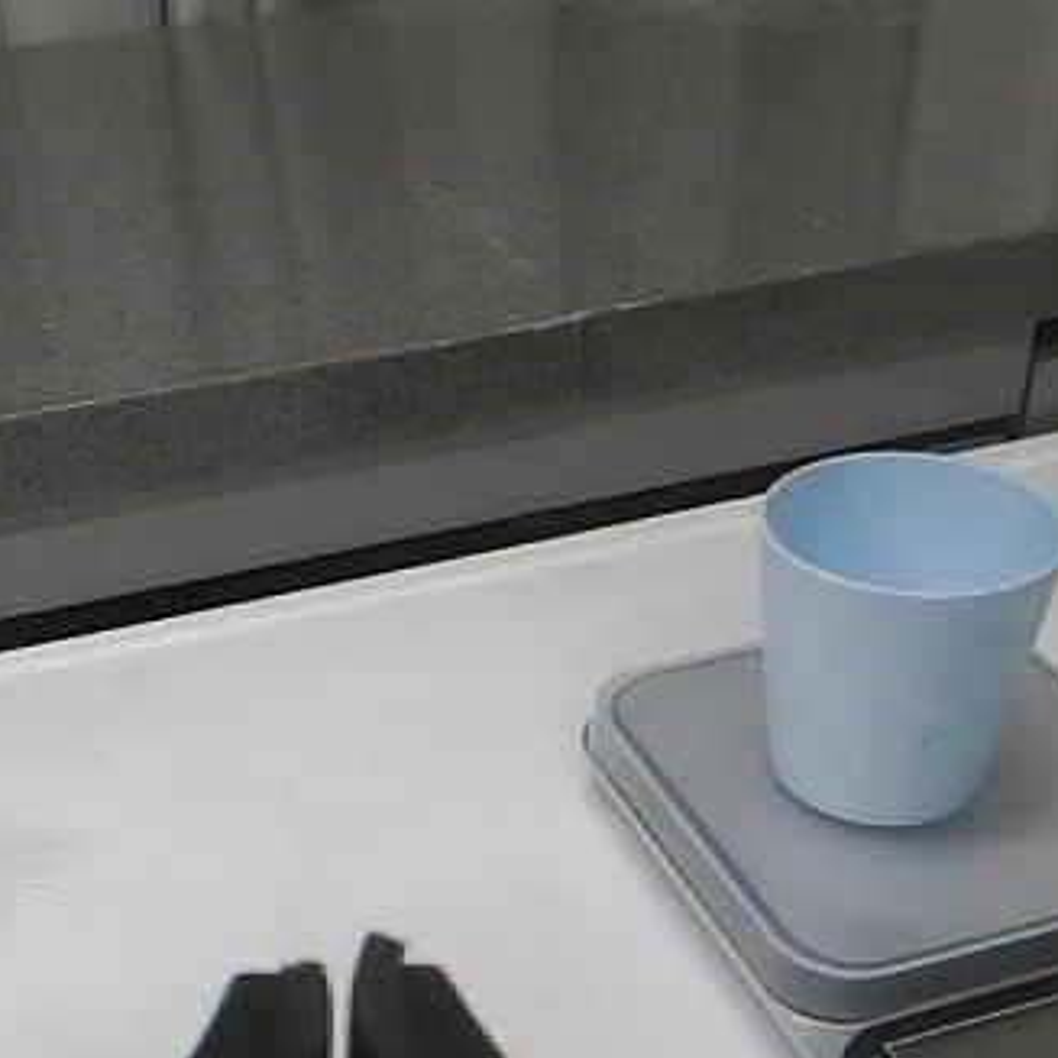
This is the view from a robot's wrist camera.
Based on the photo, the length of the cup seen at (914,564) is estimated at 10.0 cm.
